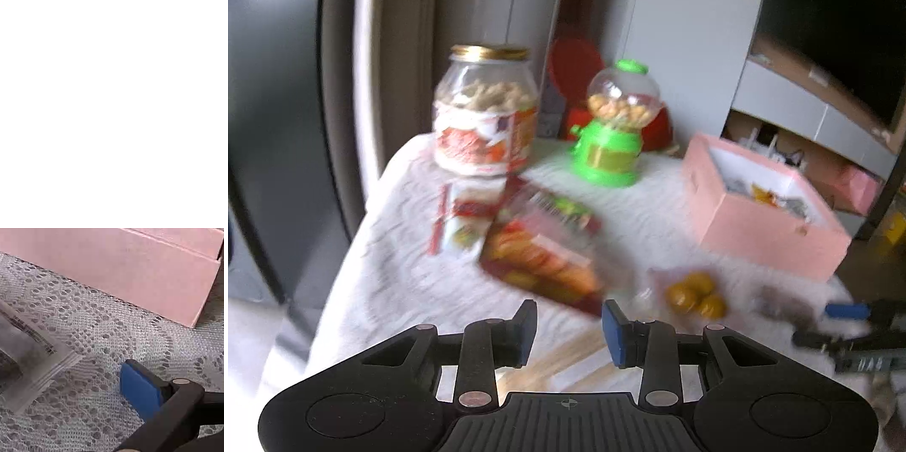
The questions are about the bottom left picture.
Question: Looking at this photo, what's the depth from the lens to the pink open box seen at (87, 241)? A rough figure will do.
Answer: 0.18 meters

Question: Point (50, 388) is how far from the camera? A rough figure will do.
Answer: 0.15 meters

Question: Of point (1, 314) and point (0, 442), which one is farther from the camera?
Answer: Point (1, 314)

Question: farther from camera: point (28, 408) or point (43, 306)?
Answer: Point (43, 306)

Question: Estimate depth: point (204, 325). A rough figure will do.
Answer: 0.20 meters

